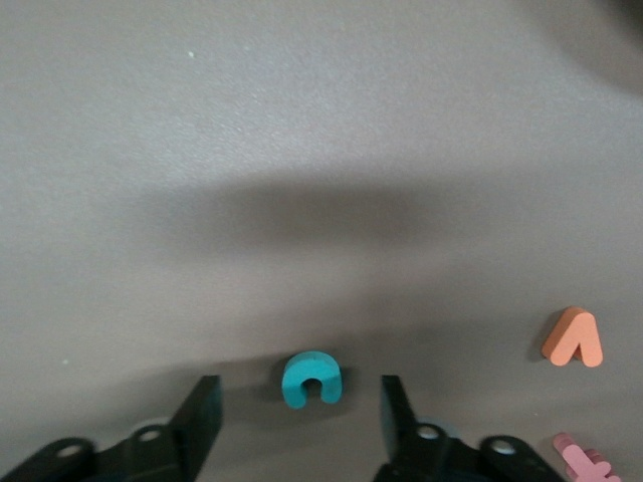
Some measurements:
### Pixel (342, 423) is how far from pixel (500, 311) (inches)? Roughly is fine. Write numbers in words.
three inches

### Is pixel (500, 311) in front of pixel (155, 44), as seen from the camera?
no

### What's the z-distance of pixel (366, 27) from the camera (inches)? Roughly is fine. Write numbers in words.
six inches

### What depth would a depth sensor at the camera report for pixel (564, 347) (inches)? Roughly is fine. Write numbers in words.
six inches

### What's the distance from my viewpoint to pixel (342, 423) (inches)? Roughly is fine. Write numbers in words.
seven inches

